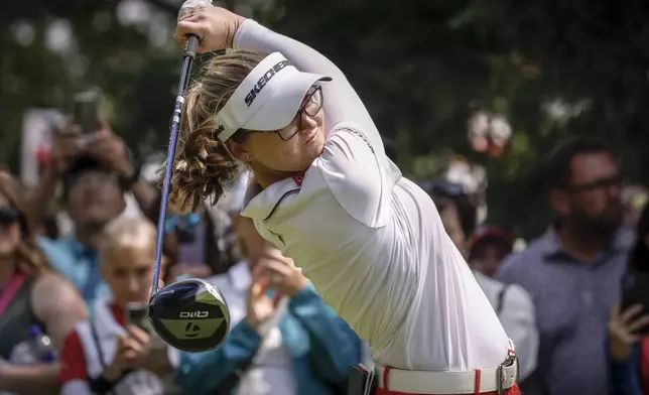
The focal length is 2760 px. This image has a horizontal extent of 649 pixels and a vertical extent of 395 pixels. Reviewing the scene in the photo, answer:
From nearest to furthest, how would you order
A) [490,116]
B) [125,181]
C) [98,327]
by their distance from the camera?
[98,327], [125,181], [490,116]

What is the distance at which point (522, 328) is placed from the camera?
40.6ft

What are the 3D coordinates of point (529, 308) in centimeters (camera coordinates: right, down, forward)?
(93, 51, 1252)

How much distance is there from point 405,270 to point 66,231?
2119 centimetres

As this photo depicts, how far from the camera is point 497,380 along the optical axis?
7.80 m

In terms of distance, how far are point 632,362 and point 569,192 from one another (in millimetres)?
1445

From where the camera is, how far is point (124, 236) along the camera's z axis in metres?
12.2

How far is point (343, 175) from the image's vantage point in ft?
23.4

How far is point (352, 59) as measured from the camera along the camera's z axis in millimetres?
16055

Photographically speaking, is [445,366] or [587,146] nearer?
[445,366]

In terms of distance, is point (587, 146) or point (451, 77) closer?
point (587, 146)

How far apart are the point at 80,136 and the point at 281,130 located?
789 cm

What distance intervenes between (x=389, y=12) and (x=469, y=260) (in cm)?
181

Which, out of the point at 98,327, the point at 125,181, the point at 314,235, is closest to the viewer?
the point at 314,235

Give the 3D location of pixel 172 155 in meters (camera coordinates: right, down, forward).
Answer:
(-0.40, -0.11, 7.35)

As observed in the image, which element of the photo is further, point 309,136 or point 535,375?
point 535,375

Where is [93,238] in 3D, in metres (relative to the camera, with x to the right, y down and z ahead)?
(-1.23, 0.22, 14.68)

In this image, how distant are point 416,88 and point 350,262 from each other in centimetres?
885

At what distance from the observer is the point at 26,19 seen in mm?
18707

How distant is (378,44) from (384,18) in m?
0.16

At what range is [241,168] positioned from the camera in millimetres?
7804

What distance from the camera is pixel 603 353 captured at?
1292cm

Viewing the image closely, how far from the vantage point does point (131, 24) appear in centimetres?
3066
